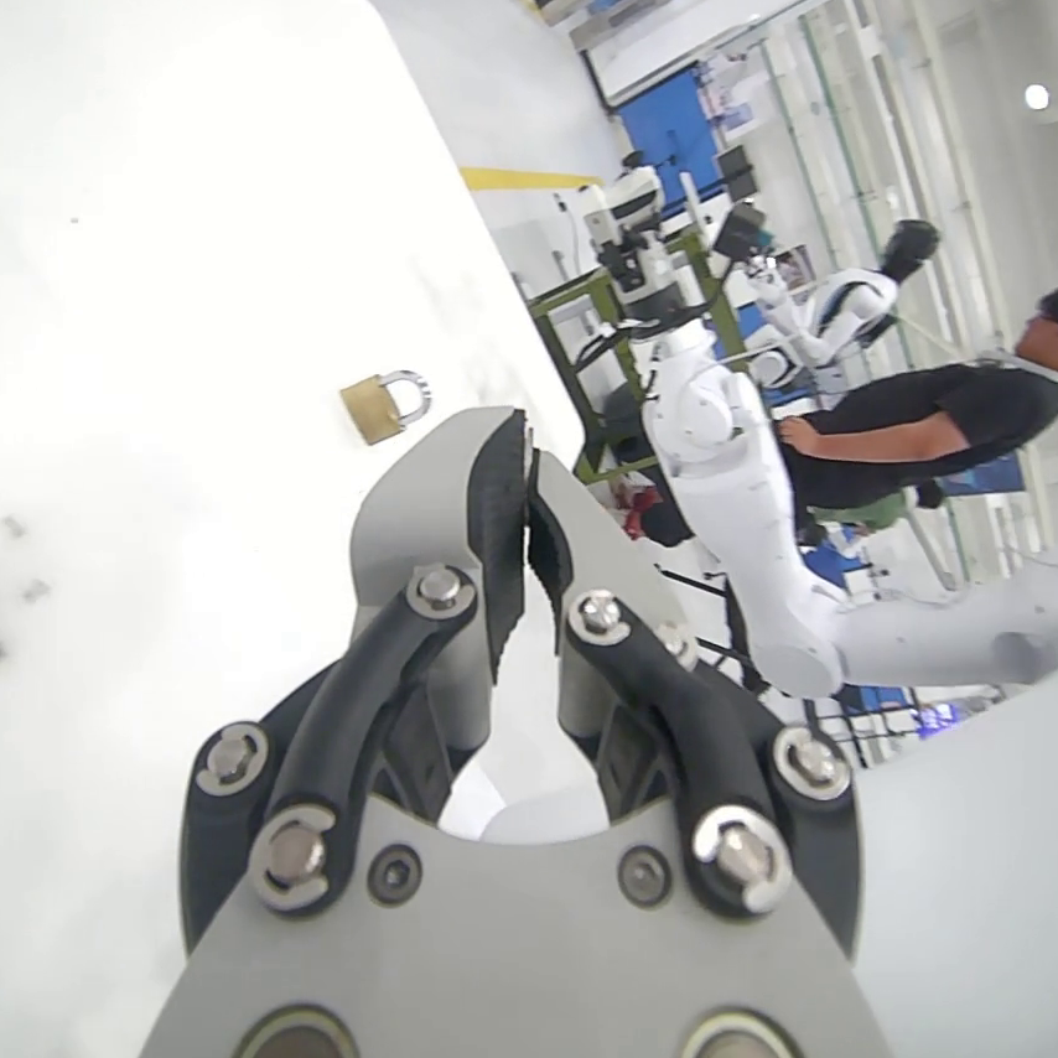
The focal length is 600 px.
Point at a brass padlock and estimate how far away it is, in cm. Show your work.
Position in the image: (372, 405)
Edges: (378, 376), (402, 430)
Apparent size = √((402 − 378)² + (430 − 376)²) = 59 px
Actual size ≈ 4.1 cm
Depth = focal length × actual size ÷ apparent size = 600 × 4.1 ÷ 59 = 41.7 cm
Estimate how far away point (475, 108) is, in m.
2.778
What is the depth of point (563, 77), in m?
4.618
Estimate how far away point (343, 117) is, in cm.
52.7
